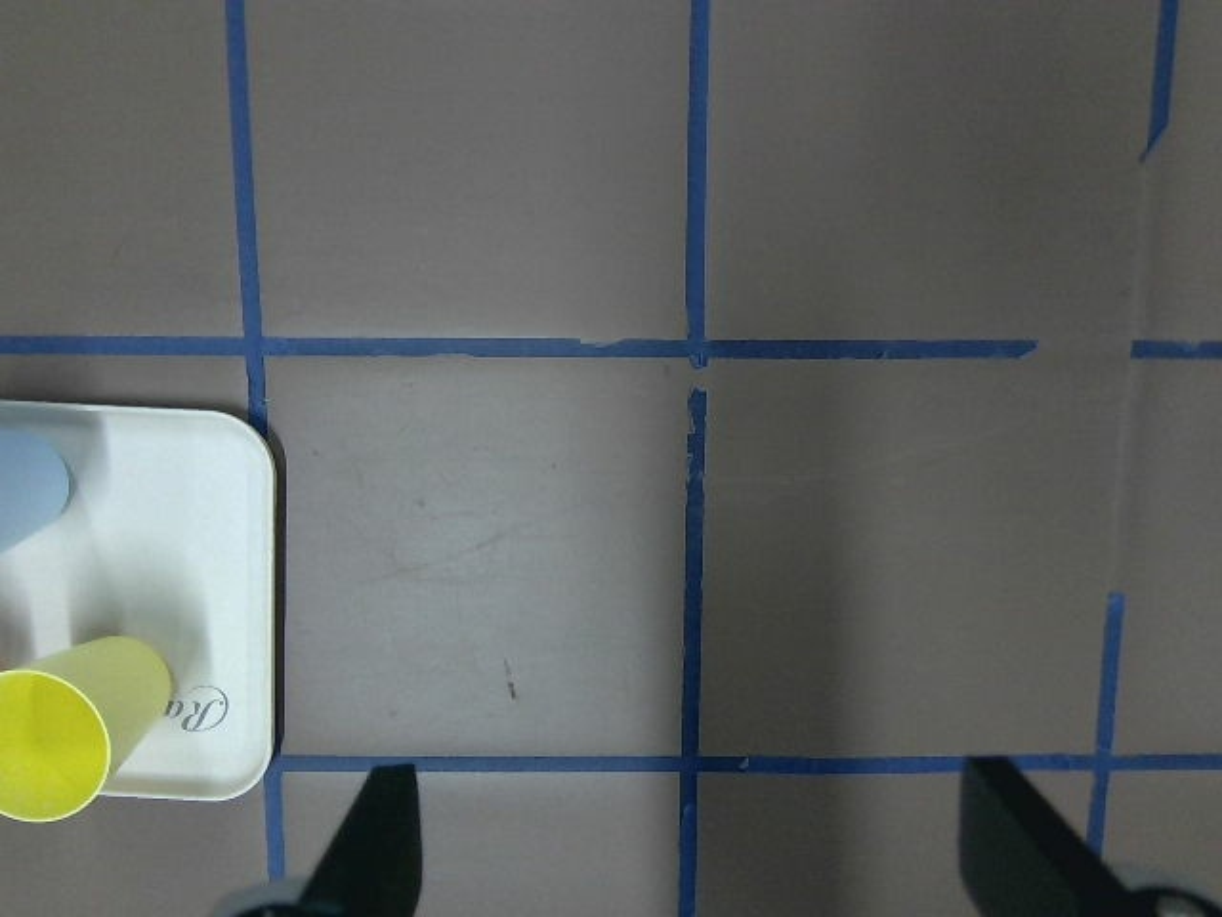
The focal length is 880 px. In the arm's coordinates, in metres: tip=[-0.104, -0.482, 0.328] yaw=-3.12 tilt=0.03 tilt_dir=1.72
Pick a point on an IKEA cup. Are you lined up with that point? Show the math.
IKEA cup: pixel (48, 753)
Spot straight below the gripper: (637, 486)
Gap right in the picture: about -0.306 m
Gap up in the picture: about -0.128 m
Picture right, in the arm's axes = (cos(yaw), sin(yaw)) = (cos(-3.12), sin(-3.12)) = (-1.000, -0.022)
Picture up, in the arm's axes = (-sin(yaw), cos(yaw)) = (0.022, -1.000)
Move = gap right * picture right + gap up * picture up = -0.306 * (-1.000, -0.022) + (-0.128) * (0.022, -1.000) = (0.303, 0.135) m
Goal = tip + move = (-0.104, -0.482) + (0.303, 0.135) = (0.199, -0.347) m
Length of the move = sqrt(0.303^2 + 0.135^2) = 0.332 m
Lined up (within 0.02 m)? 0.332 >= 0.02, so no
